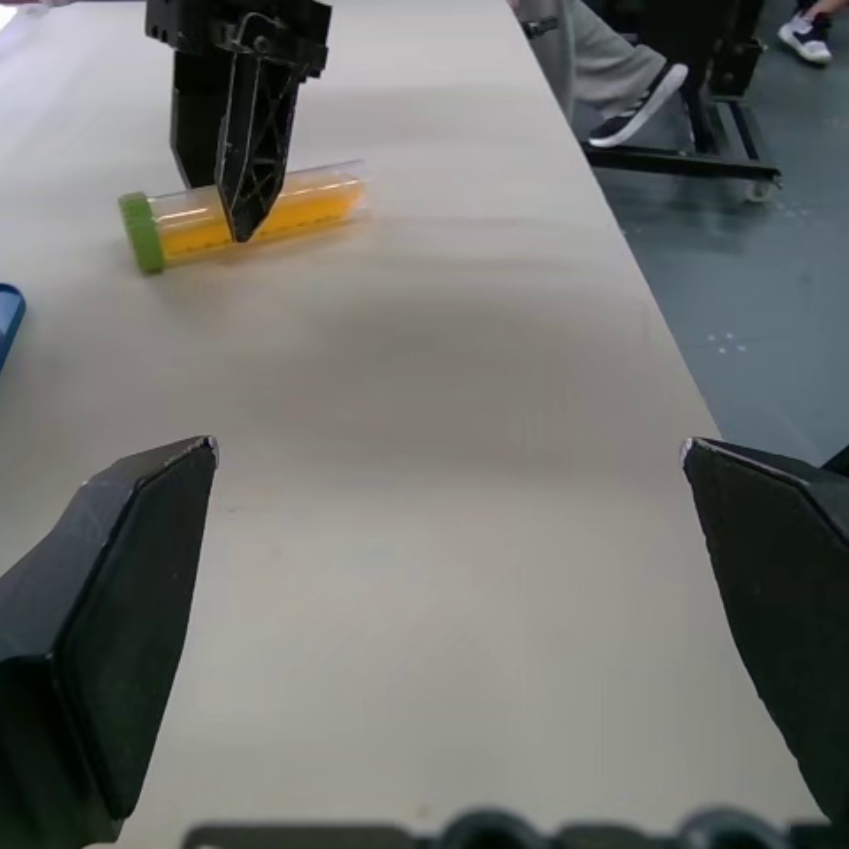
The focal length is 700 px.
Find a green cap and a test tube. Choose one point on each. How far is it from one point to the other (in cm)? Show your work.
Green cap: pixel (137, 213), depth ≈ 30.4 cm
Test tube: pixel (175, 229), depth ≈ 31.2 cm
Difference in the image plane ≈ 1.5 cm
Depth difference = 31.2 − 30.4 = 0.8 cm
Distance = √(difference in the image plane² + depth difference²) = √(1.5² + 0.8²) = 1.7 cm
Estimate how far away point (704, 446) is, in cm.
9.6
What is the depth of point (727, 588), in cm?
9.0
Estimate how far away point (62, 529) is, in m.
0.070
